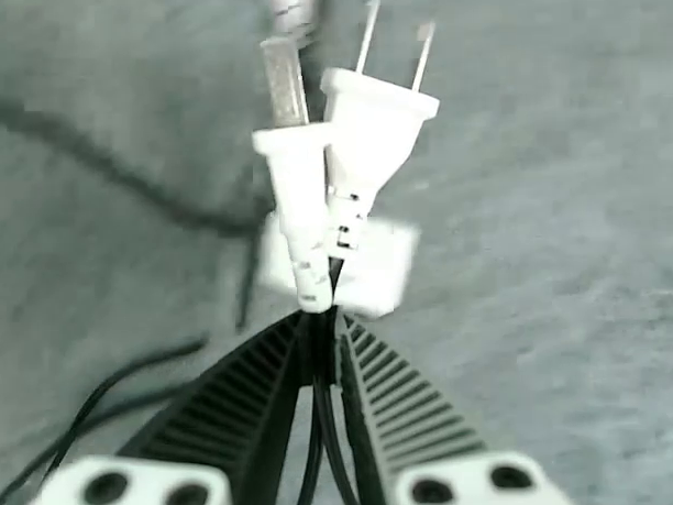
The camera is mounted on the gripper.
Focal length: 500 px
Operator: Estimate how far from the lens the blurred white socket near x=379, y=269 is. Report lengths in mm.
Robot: 169
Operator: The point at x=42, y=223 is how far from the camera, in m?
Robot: 0.215
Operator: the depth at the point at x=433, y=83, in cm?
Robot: 17.6
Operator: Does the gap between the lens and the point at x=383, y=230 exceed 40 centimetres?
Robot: No.
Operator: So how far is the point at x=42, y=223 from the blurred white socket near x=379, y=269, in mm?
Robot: 150
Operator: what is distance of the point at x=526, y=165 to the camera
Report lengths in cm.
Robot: 17.5
